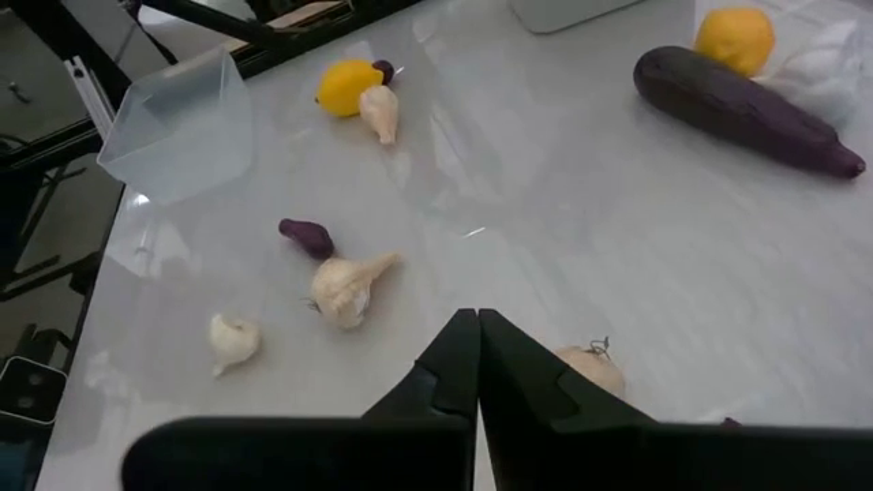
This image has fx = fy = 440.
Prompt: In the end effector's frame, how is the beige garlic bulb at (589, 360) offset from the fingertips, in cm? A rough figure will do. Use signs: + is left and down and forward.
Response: [-6, 6, 8]

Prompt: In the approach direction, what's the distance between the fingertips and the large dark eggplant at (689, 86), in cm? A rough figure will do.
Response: 23

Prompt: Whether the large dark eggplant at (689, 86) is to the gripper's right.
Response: Yes.

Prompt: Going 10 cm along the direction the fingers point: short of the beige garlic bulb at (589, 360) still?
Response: No.

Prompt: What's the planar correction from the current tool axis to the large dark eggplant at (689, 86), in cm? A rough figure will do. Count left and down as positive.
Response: [-17, -5]

